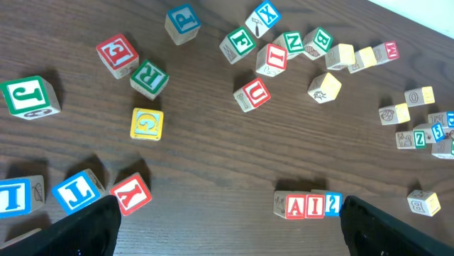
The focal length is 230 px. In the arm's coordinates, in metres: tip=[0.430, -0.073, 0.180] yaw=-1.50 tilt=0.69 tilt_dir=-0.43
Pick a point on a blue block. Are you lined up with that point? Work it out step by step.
Blue block: at (76, 193)
Spot straight below the gripper: (167, 177)
Offset right in the picture ≈ -0.085 m
Offset up in the picture ≈ -0.010 m
Picture right, in the arm's axes = (cos(yaw), sin(yaw)) = (cos(-1.50), sin(-1.50)) = (0.071, -0.997)
Picture up, in the arm's axes = (-sin(yaw), cos(yaw)) = (0.997, 0.071)
Move = offset right × picture right + offset up × picture up = -0.085 × (0.071, -0.997) + (-0.010) × (0.997, 0.071) = (-0.016, 0.084) m
Target = tip + move = (0.430, -0.073) + (-0.016, 0.084) = (0.414, 0.011) m
Distance to move = √((-0.016)² + 0.084²) = 0.086 m
Lined up (within 0.02 m)? 0.086 ≥ 0.02, so no
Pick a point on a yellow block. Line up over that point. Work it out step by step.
Yellow block: at (147, 121)
Spot straight below the gripper: (167, 177)
Offset right in the picture ≈ -0.028 m
Offset up in the picture ≈ 0.059 m
Picture right, in the arm's axes = (cos(yaw), sin(yaw)) = (cos(-1.50), sin(-1.50)) = (0.071, -0.997)
Picture up, in the arm's axes = (-sin(yaw), cos(yaw)) = (0.997, 0.071)
Move = offset right × picture right + offset up × picture up = -0.028 × (0.071, -0.997) + 0.059 × (0.997, 0.071) = (0.057, 0.032) m
Target = tip + move = (0.430, -0.073) + (0.057, 0.032) = (0.487, -0.041) m
Distance to move = √(0.057² + 0.032²) = 0.065 m
Lined up to begin with (within 0.02 m)? 0.065 ≥ 0.02, so no
